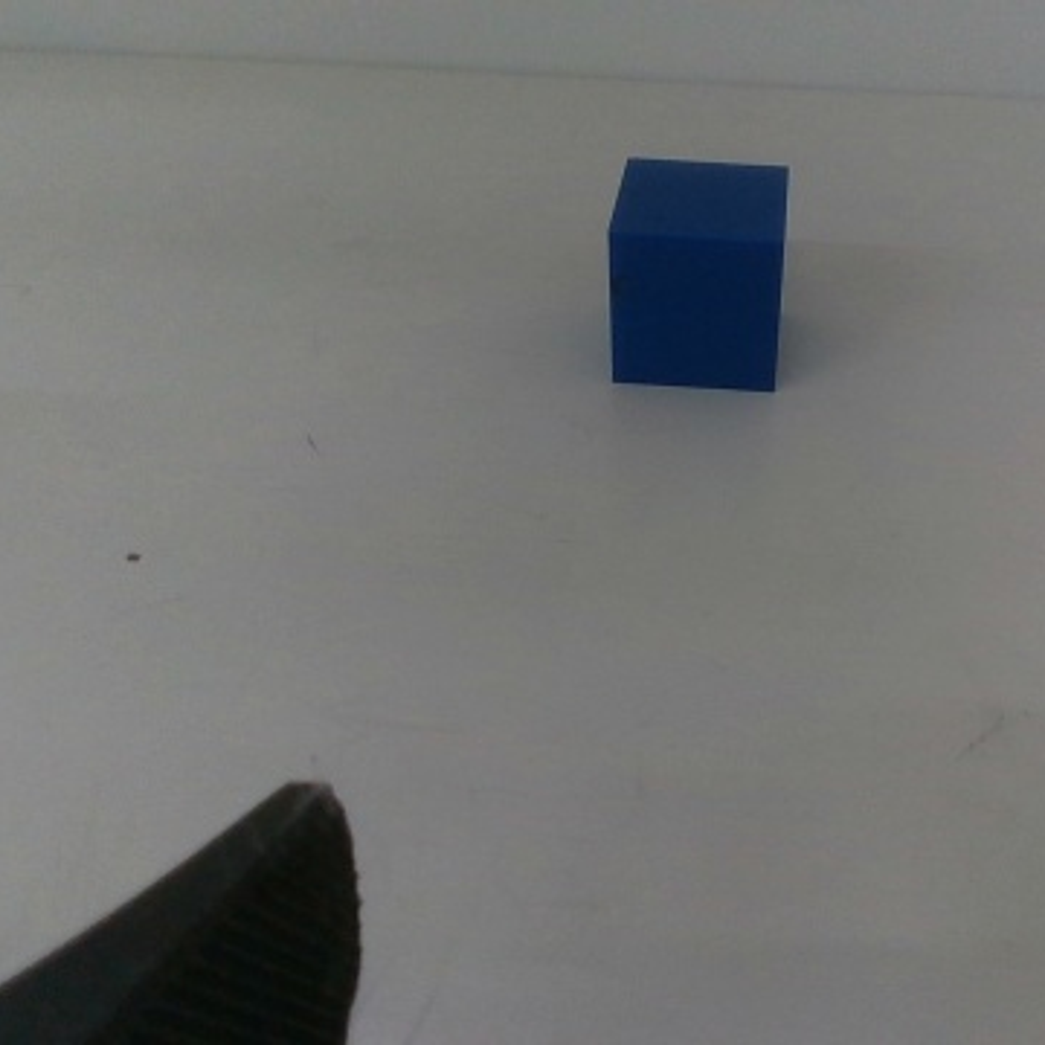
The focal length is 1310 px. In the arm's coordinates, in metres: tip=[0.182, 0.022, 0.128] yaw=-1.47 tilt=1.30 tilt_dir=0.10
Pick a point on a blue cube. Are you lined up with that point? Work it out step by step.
Blue cube: at (698, 268)
Going straight down, the gripper lands: below the image
Error right in the image: about -0.004 m
Error up in the image: about 0.277 m
Image right, in the arm's axes = (cos(yaw), sin(yaw)) = (cos(-1.47), sin(-1.47)) = (0.101, -0.995)
Image up, in the arm's axes = (-sin(yaw), cos(yaw)) = (0.995, 0.101)
Move = error right * image right + error up * image up = -0.004 * (0.101, -0.995) + 0.277 * (0.995, 0.101) = (0.275, 0.032) m
Target = tip + move = (0.182, 0.022) + (0.275, 0.032) = (0.457, 0.054) m
Length of the move = sqrt(0.275^2 + 0.032^2) = 0.277 m
Lined up (within 0.02 m)? 0.277 >= 0.02, so no
